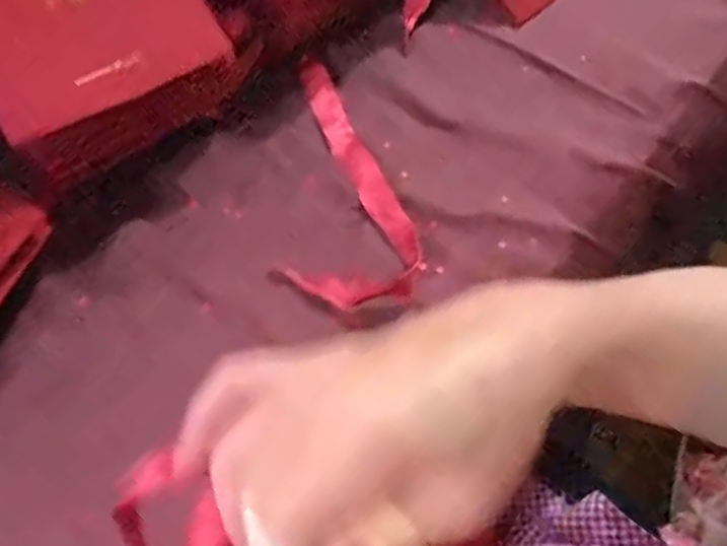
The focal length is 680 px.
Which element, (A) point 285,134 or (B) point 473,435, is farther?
(A) point 285,134

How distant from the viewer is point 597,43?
0.515m

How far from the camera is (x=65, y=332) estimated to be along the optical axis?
15.86 inches

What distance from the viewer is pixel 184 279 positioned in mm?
415

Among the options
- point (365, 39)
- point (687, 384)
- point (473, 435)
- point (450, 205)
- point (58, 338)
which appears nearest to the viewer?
point (473, 435)

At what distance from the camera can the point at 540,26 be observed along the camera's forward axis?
519 mm

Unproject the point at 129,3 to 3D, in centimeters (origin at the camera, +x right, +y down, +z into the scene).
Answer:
(-14.6, -16.7, 42.0)

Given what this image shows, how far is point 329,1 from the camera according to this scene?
0.484m

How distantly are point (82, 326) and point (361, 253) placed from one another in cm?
17.4

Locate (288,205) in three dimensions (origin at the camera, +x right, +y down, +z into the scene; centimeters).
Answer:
(-4.9, -4.4, 44.4)

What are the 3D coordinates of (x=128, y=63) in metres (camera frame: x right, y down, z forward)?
(-0.143, -0.128, 0.412)

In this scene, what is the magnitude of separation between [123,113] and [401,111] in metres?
0.192

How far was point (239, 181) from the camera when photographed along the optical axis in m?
0.450

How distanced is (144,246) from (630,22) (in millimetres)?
402

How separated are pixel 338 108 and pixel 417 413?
12.99 inches

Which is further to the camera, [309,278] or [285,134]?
[285,134]

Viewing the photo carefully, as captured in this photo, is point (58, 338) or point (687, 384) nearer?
point (687, 384)

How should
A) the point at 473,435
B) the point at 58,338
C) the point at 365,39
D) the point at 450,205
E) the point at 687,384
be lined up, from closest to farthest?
1. the point at 473,435
2. the point at 687,384
3. the point at 58,338
4. the point at 450,205
5. the point at 365,39

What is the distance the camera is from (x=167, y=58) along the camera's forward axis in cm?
42.1

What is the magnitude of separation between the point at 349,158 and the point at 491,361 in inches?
10.82

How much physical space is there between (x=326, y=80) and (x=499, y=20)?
150mm

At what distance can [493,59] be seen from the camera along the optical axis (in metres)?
0.508

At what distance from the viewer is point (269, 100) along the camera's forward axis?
0.479m
